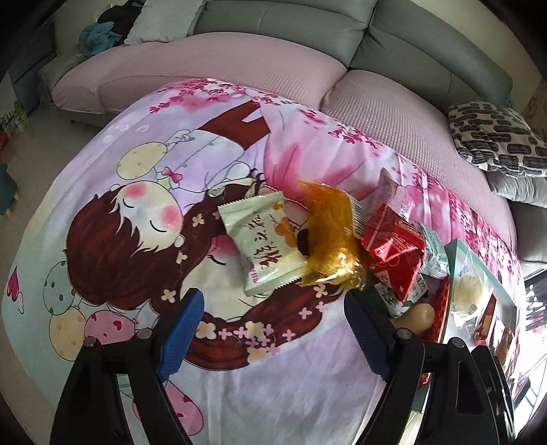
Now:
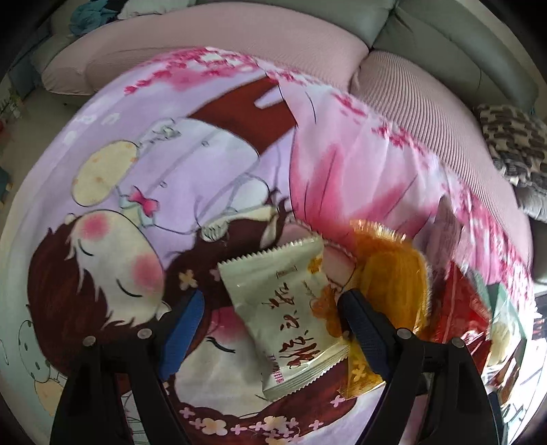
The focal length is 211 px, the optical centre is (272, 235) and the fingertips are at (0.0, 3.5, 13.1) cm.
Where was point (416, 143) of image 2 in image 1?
[370, 140]
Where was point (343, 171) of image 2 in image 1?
[301, 158]
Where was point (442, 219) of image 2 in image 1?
[381, 184]
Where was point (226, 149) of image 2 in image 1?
[224, 147]
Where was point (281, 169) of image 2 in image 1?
[258, 158]
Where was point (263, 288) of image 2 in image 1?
[244, 218]
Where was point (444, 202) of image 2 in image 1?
[383, 173]
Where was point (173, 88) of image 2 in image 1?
[185, 109]
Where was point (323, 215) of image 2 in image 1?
[285, 183]
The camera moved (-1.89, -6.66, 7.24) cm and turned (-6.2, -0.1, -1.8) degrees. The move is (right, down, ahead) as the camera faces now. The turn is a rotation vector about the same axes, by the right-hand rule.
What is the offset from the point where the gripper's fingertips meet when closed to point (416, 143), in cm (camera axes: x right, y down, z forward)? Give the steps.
Same point in image 1: (370, 140)
Lens distortion: too large to triangulate
Estimated depth ≈ 20.8 cm
Right of the camera ≈ 18.9 cm
Down from the camera ≈ -12.0 cm
From the fingertips = (right, down, depth) - fingertips = (18.9, -12.0, 20.8) - (0.0, 3.5, 13.1) = (18.9, -15.5, 7.7) cm
Would the fingertips close on that exact spot? no
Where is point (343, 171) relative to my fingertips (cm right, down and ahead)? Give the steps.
Same point in image 1: (301, 158)
Lens distortion: small
Corrected for the turn = (301, 158) rotated by (6.2, 0.1, 1.8) degrees = (306, 132)
Parallax in y = 132 - 171 = -39 px
Pixels from centre = 132 - 235 = -103 px
Depth = (focal length * move down - pixels from centre * move ahead) / parallax = (211 * (-6.66) - (-103) * 7.24) / (-39) = (-1405.26 - (-745.72)) / (-39) = -659.54 / (-39) = 16.9 cm
Right of the camera ≈ 6.1 cm
Down from the camera ≈ -5.6 cm
From the fingertips = (right, down, depth) - fingertips = (6.1, -5.6, 16.9) - (0.0, 3.5, 13.1) = (6.1, -9.1, 3.8) cm
Would the fingertips close on that exact spot? no
